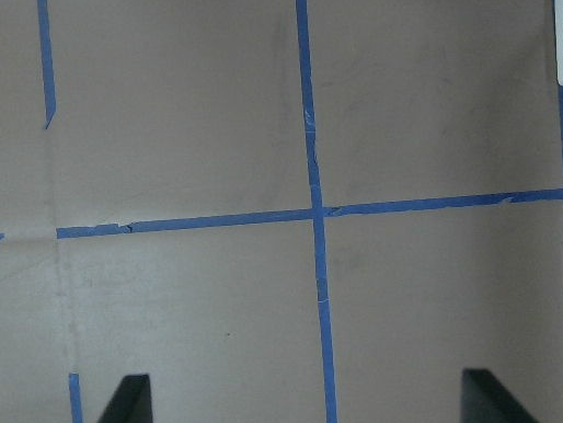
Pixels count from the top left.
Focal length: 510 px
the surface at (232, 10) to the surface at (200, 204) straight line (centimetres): 18
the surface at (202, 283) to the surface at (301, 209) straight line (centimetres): 12
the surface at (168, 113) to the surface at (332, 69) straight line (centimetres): 16
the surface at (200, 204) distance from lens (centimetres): 48
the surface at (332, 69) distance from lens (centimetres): 48
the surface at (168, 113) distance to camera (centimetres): 48
